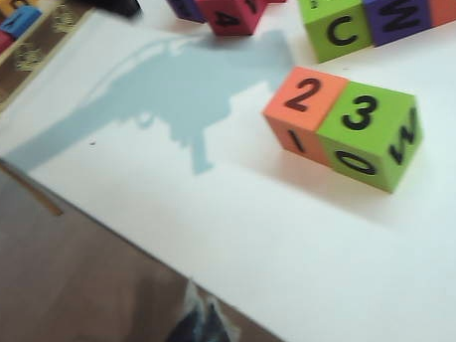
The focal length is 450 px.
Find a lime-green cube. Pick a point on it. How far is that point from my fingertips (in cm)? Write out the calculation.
Where the fingertips would meet: at (202, 310), depth ≈ 9.6 cm
Lime-green cube: at (331, 4), depth ≈ 38.4 cm
Ahead = object depth - fingertip depth = 38.4 - 9.6 = 28.8 cm
Right of the fingertips ≈ 8.2 cm
Down from the fingertips ≈ -14.8 cm
Distance = sqrt(ahead^2 + right^2 + down^2) = sqrt(28.8^2 + 8.2^2 + (-14.8)^2) = 33.4 cm
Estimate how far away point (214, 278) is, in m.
0.34
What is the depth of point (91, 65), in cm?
58.0
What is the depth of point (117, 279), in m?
1.30
